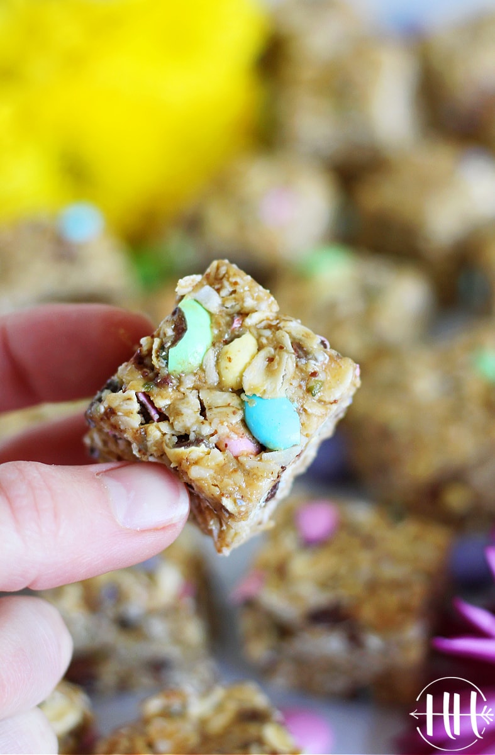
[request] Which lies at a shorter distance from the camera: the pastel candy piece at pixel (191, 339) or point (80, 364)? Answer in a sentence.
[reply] In the depth comparison of the pastel candy piece at pixel (191, 339) and point (80, 364), the closer one is the pastel candy piece at pixel (191, 339).
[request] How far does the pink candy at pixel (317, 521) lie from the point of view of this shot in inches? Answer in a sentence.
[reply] From the viewpoint of this photo, the pink candy at pixel (317, 521) is 9 in away.
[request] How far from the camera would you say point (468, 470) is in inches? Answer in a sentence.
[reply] The estimated depth of point (468, 470) from the camera is 10 in.
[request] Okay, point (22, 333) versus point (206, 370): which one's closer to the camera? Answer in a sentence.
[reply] Of point (22, 333) and point (206, 370), the lower depth value goes to point (206, 370).
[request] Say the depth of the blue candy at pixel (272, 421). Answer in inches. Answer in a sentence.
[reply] The estimated depth of the blue candy at pixel (272, 421) from the camera is 6 in.
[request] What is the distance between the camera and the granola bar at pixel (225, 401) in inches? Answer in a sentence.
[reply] In camera coordinates, the granola bar at pixel (225, 401) has a depth of 6 in.
